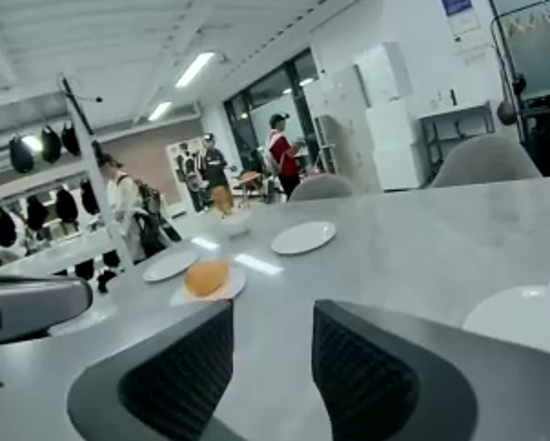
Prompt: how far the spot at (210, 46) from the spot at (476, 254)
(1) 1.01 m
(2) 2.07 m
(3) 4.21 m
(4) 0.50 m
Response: 3

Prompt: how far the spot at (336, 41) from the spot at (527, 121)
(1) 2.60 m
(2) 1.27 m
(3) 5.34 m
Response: 1

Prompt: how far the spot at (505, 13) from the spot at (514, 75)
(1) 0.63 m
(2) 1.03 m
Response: 1

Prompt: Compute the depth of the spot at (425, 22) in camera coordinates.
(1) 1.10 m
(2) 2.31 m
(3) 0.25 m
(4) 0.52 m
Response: 2

